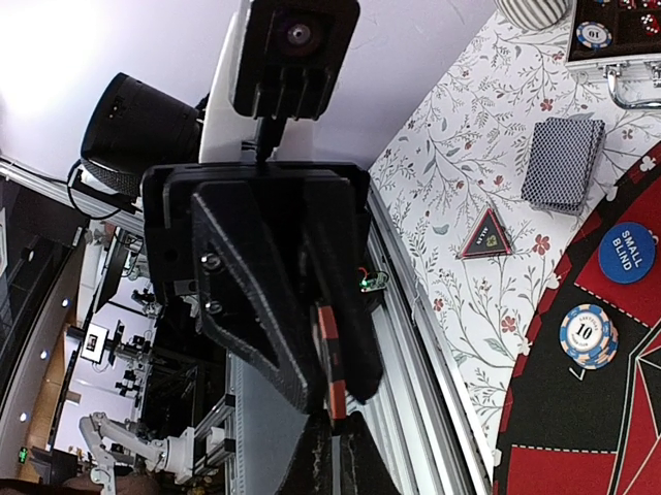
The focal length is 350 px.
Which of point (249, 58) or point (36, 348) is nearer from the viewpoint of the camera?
point (249, 58)

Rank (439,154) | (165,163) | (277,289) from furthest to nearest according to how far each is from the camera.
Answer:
1. (439,154)
2. (165,163)
3. (277,289)

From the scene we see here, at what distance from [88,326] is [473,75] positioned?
3763 millimetres

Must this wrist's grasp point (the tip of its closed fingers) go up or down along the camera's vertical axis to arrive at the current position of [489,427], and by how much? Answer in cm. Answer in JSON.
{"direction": "down", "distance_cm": 10.2}

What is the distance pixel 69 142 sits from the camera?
53.6 centimetres

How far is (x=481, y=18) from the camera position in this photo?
498 millimetres

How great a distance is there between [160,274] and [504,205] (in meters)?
0.318

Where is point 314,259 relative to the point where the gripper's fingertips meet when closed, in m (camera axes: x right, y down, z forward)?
(-0.007, -0.048, 0.012)

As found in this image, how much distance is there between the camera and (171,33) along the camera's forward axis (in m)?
0.462

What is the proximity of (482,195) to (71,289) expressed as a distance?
5587 mm

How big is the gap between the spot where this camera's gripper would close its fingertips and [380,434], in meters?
0.306

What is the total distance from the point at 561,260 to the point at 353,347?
248 mm

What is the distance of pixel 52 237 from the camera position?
69.5cm

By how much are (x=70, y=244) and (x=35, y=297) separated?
4.500 meters

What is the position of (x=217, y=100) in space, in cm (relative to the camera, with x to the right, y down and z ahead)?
(-4.5, -5.7, 12.6)

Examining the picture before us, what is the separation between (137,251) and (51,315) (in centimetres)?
433.6

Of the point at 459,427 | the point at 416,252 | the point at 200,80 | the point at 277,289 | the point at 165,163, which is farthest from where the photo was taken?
the point at 200,80

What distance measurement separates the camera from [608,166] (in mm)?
234

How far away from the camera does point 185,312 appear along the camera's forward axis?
3.586 meters

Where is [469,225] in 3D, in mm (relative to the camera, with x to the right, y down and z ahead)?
(149, -22, 363)

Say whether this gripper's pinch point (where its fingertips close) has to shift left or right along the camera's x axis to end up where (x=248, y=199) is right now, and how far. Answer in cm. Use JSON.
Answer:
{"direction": "left", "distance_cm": 2.9}

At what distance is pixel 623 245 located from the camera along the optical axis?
0.667 feet

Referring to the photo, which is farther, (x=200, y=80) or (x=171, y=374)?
(x=171, y=374)

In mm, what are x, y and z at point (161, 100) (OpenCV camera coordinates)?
(-97, -83, 173)

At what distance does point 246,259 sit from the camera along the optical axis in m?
0.099

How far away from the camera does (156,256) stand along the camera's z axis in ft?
0.433

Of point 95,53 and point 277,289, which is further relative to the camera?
point 95,53
